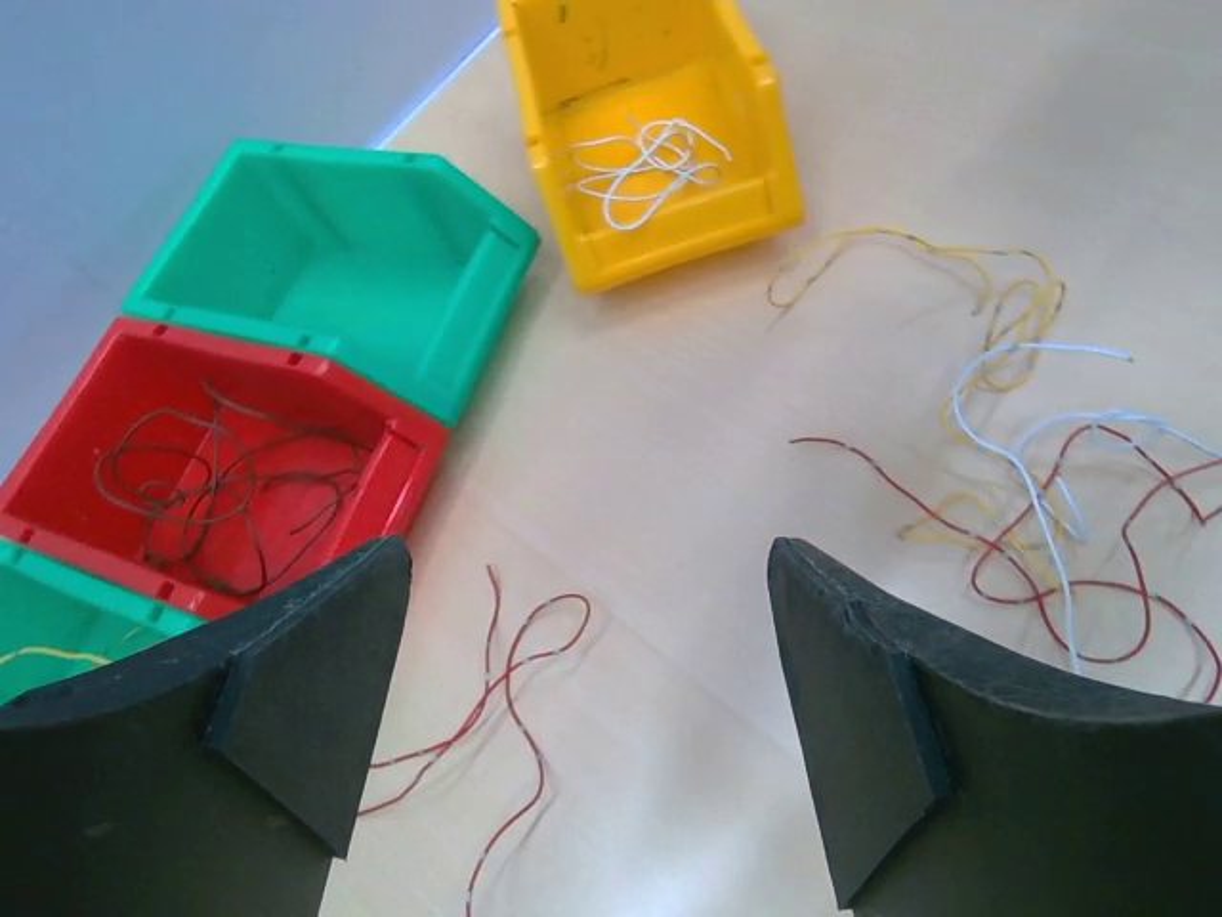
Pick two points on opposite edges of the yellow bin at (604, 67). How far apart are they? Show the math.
Actual size ~ 11.9 cm
Edge pixels: (530, 149), (780, 96)
Size in the image = sqrt((780 - 530)**2 + (149 - 96)**2) = 256 px
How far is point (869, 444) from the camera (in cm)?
33.8
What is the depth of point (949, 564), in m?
0.307
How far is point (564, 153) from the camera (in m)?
0.426
